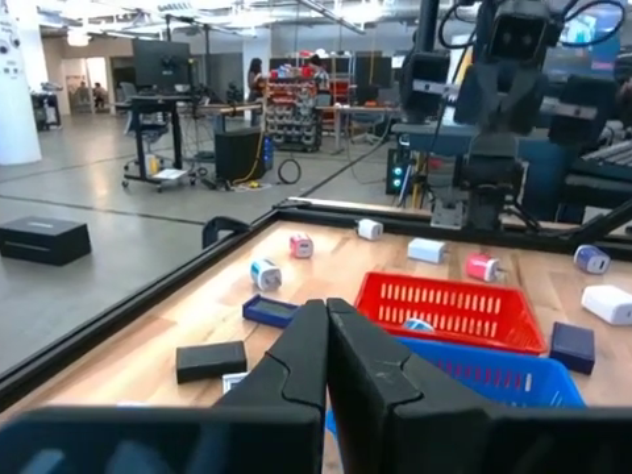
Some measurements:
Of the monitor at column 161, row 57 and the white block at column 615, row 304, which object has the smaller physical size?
The white block

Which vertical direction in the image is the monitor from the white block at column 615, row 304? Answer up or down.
Up

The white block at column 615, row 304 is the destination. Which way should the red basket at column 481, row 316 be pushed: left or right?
Right

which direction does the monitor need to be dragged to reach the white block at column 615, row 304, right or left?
Right

